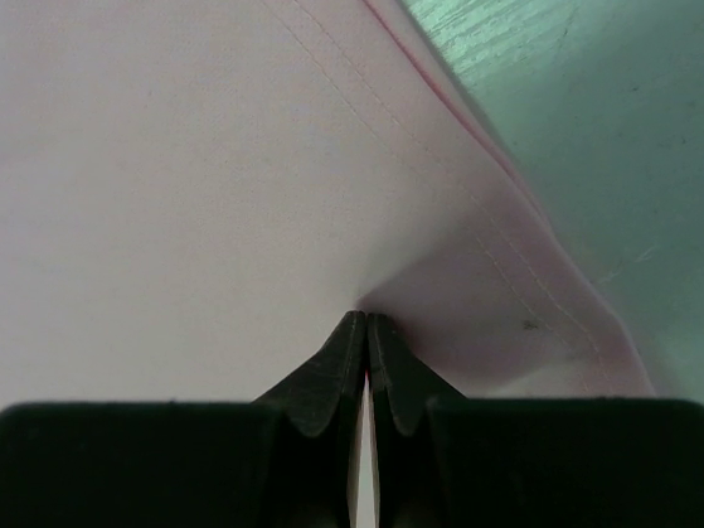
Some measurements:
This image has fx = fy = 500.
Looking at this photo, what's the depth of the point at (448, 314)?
About 139 millimetres.
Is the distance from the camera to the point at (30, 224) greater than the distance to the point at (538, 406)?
Yes.
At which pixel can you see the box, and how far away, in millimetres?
No box in view.
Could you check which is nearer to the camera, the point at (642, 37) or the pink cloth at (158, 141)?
The point at (642, 37).
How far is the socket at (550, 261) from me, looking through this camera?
No socket visible.
